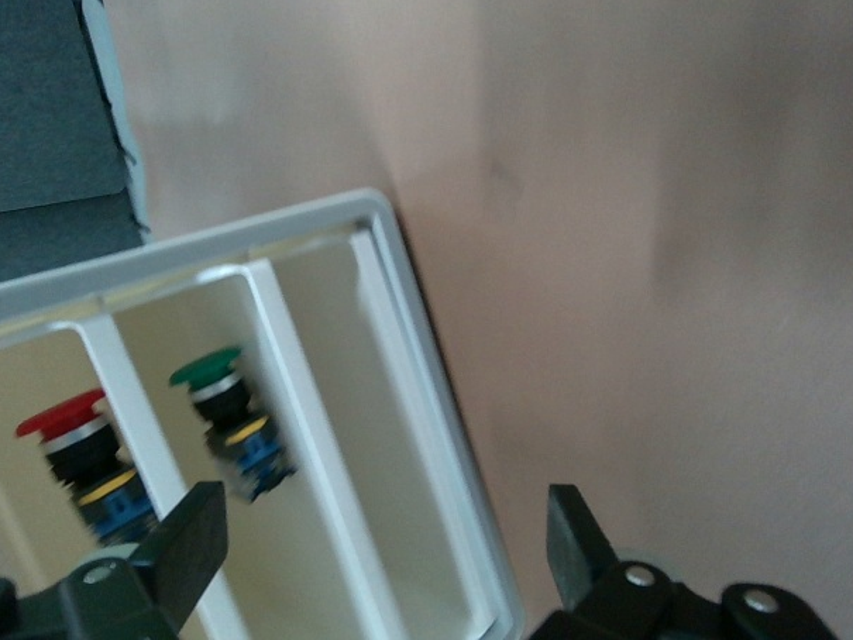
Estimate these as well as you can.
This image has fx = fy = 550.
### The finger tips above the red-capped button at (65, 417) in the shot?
no

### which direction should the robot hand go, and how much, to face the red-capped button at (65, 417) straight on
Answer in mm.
149 to the left / 6 up

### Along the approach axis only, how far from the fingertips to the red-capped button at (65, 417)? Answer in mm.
78

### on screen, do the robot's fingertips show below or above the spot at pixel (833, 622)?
above

